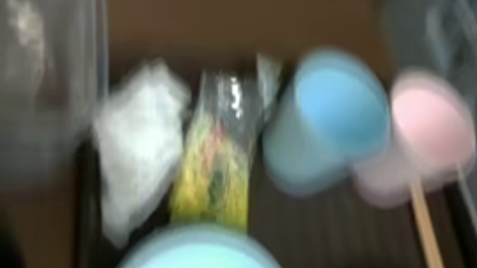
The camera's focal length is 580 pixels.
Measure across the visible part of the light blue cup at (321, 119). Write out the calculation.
Actual size: about 10.5 cm
Opposite edges: (264, 160), (377, 80)
Size in the image = sqrt((377 - 264)^2 + (160 - 80)^2) = 138 px
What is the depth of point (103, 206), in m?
0.380
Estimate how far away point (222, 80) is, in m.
0.469
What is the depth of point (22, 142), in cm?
33.1
